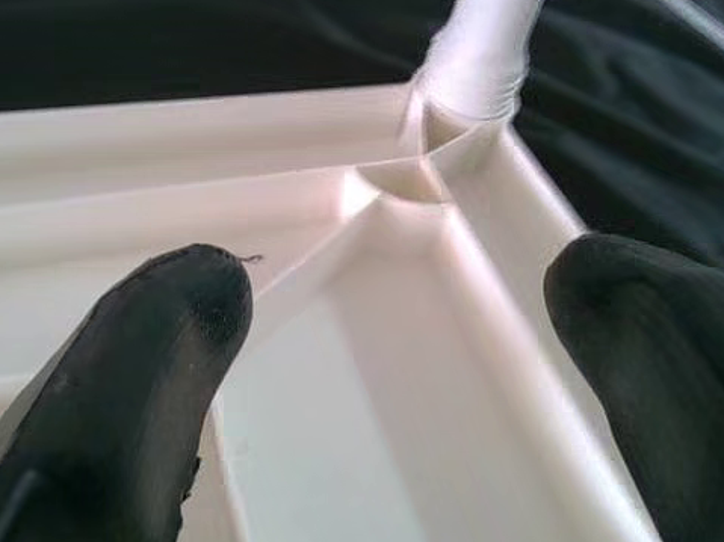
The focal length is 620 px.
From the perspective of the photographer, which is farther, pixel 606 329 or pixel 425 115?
pixel 425 115

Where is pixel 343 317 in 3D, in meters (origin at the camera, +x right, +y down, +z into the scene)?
(-0.005, 0.016, 0.199)

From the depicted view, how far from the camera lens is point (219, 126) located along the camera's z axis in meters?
0.241

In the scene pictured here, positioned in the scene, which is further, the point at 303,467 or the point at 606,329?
the point at 303,467

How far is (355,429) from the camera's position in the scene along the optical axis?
179mm

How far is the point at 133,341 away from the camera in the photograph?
0.067m

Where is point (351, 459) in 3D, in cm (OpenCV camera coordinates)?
(-0.3, 5.4, 17.3)

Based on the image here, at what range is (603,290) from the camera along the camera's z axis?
3.33 inches

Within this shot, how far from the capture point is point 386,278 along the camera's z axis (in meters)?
0.210

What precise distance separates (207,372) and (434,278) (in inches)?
5.45

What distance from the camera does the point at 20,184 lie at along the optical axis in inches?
8.20

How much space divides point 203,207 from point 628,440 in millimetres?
164

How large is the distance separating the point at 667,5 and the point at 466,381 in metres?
0.418

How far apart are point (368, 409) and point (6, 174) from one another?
0.500 feet

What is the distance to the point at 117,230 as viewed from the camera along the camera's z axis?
7.73 inches

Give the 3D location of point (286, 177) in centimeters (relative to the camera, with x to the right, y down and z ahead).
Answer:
(-2.7, -3.5, 22.2)

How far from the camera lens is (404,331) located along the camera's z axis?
0.202 metres

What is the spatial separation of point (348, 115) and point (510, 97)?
0.070 m

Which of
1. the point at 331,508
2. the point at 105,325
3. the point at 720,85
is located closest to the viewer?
the point at 105,325

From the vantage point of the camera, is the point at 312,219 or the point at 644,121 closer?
the point at 312,219

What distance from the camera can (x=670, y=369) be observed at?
69 millimetres

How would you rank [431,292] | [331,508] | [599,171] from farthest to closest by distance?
[599,171] > [431,292] > [331,508]
